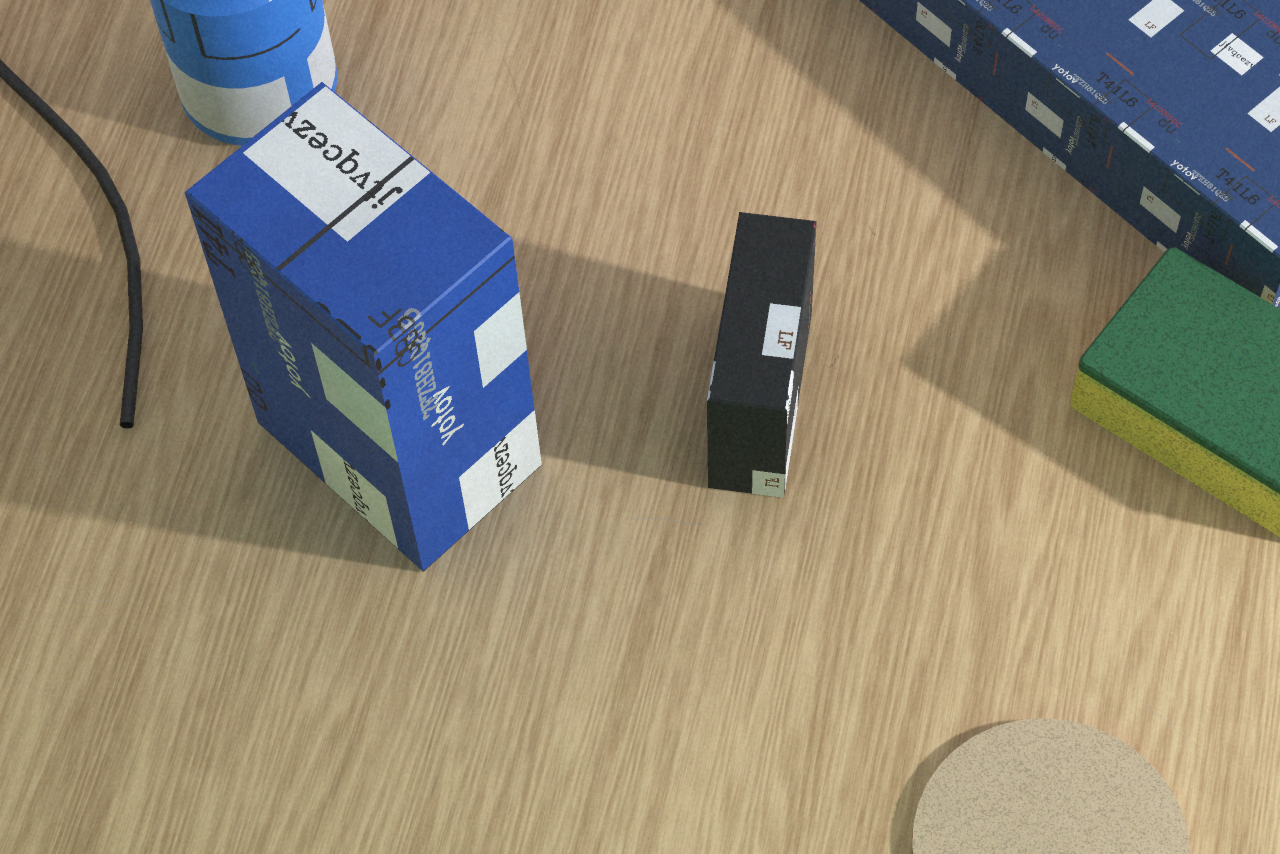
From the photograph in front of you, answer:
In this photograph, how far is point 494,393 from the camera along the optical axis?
3.052 ft

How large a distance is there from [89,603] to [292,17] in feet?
0.778

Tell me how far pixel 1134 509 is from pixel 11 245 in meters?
0.455

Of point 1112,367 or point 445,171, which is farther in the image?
point 445,171

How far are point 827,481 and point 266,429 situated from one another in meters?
0.215

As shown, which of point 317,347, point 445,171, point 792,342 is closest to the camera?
point 317,347

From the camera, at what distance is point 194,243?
105.7 centimetres

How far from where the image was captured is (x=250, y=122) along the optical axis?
1.058m

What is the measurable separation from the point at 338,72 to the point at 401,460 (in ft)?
0.820

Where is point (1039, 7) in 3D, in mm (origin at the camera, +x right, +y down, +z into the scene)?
(157, -165, 1038)

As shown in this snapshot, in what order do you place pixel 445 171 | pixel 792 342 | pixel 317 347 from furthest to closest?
pixel 445 171
pixel 792 342
pixel 317 347

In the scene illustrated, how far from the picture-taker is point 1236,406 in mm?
968

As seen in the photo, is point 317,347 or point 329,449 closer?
point 317,347

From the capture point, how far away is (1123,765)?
36.75 inches

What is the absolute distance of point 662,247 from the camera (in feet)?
3.444

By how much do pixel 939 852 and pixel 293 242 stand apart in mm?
306

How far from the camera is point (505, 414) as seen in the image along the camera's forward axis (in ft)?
3.112

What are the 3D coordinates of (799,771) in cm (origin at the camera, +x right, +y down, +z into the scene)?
(5.7, 12.3, 94.0)

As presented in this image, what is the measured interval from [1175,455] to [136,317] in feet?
1.324

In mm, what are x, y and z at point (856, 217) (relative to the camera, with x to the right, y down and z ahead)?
(86, -84, 1054)

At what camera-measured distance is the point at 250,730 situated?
95.4cm

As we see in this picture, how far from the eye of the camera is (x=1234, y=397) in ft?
3.181
